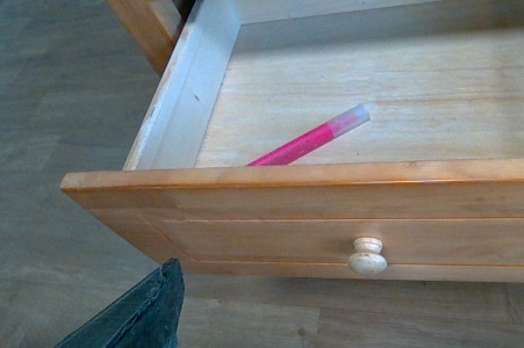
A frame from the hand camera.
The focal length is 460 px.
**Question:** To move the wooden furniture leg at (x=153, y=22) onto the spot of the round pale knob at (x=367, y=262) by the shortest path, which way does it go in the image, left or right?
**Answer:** right

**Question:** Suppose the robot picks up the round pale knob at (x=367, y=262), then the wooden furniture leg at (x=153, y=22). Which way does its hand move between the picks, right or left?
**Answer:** left

